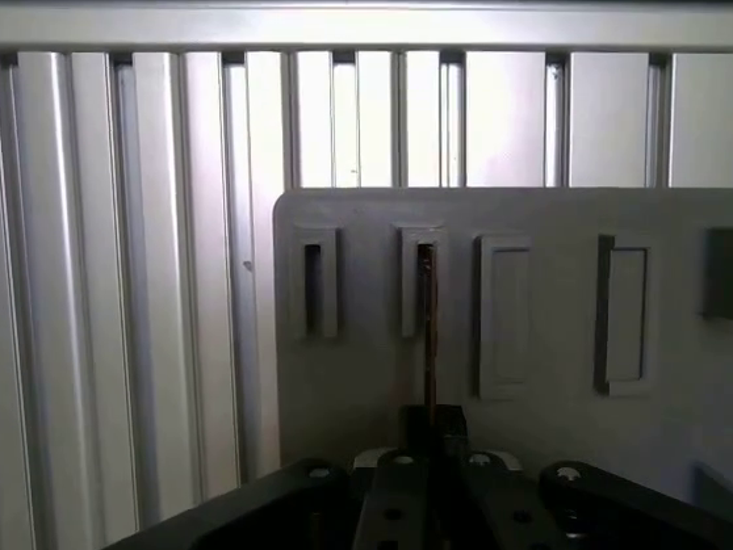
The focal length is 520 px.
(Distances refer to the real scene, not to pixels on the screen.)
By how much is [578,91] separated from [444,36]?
5.4 centimetres

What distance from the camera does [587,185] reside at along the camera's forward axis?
0.629 feet

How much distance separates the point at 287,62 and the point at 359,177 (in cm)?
4.9

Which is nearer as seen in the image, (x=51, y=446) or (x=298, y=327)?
(x=298, y=327)

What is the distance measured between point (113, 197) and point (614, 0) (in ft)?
0.653

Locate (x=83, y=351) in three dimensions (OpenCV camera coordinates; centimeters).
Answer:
(-10.6, 2.9, 19.7)

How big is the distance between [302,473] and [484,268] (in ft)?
0.323

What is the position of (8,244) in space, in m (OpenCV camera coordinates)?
(-0.130, -0.011, 0.193)

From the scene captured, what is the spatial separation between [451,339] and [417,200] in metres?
0.051

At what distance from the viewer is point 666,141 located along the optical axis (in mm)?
193

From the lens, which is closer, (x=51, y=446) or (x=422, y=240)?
(x=422, y=240)

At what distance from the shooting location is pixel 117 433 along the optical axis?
19.9 centimetres

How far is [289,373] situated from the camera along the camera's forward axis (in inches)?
7.48

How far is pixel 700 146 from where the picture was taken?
19.2 centimetres

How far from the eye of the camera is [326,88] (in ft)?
0.625

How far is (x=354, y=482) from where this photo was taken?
114 mm

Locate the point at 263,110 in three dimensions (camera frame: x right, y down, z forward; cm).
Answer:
(-3.7, -6.0, 19.1)

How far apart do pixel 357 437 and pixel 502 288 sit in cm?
7.6

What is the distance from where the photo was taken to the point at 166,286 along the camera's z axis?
195mm

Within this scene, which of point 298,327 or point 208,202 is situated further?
point 208,202

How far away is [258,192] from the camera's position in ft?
0.632
